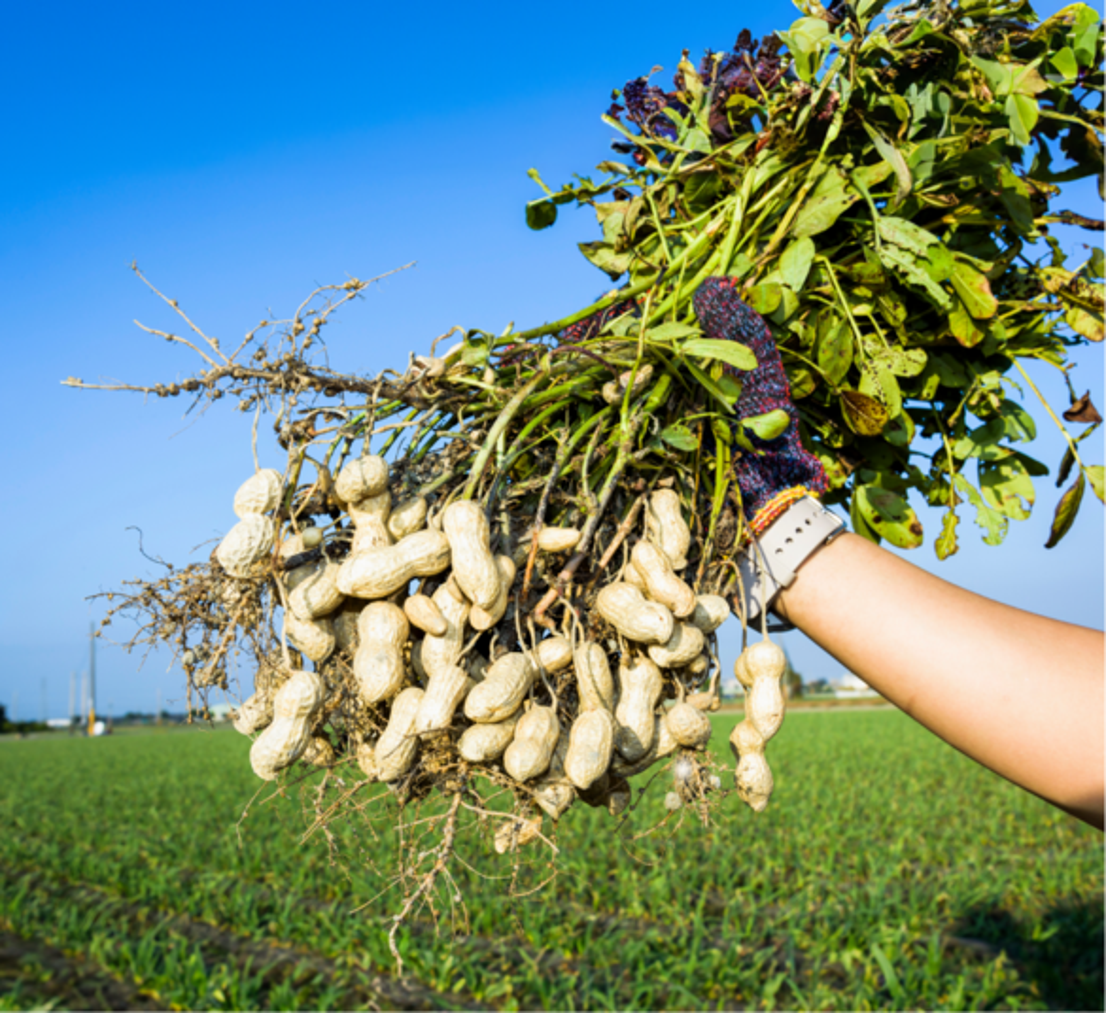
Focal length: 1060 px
Question: Can you tell me which is farther away, the white wristwatch or the dried leaf at column 1067, row 511? Answer in JSON.
Answer: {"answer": "dried leaf"}

Question: What is the distance between the camera and the green leaf at column 893, row 163 (cm)? Answer in JSON.
Answer: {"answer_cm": 41.5}

Question: Can you estimate how wide the peanut pod at column 394, row 566 actually is (cm)? Answer in JSON.
Answer: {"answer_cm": 1.4}

Question: In the actual world, the white wristwatch at column 783, row 552 is how far from the green leaf at column 893, row 163 (cm)? Answer in JSON.
Answer: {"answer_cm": 15.8}

Question: I need to know which of the peanut pod at column 394, row 566 and the knitted glove is farther from the camera. Answer in JSON.
Answer: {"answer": "knitted glove"}

Question: The peanut pod at column 394, row 566 length (cm)? Answer in JSON.
Answer: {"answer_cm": 3.9}

